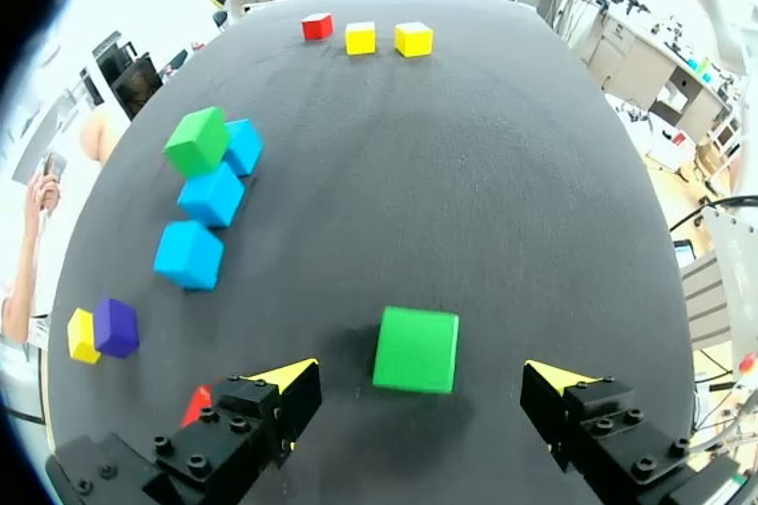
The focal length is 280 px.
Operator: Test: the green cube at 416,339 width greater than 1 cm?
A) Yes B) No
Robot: A
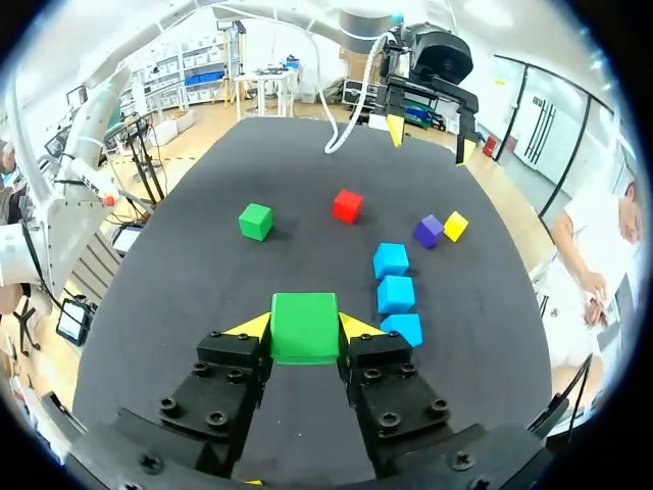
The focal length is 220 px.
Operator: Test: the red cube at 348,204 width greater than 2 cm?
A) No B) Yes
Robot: B
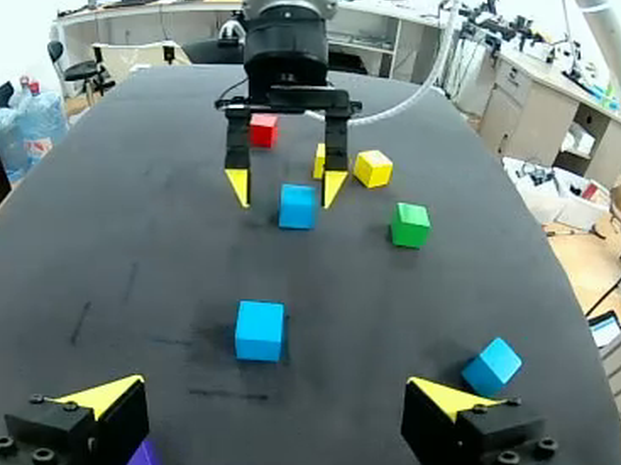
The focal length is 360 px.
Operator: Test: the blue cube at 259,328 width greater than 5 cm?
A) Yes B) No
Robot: B
